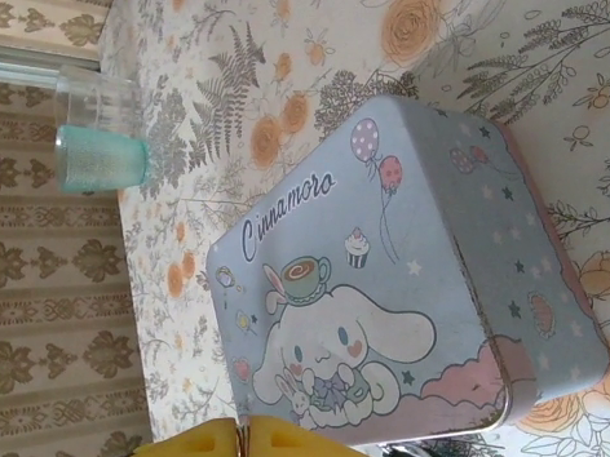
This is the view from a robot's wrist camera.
true width of the teal cup at x=94, y=159 ... 6.8 centimetres
the teal cup at x=94, y=159 long side ... 10.6 centimetres
